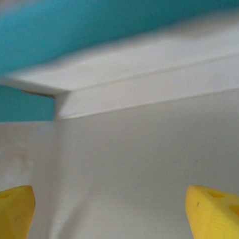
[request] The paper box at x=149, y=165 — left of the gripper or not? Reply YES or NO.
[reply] NO.
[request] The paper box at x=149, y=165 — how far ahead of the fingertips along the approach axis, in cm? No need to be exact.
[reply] 6 cm.
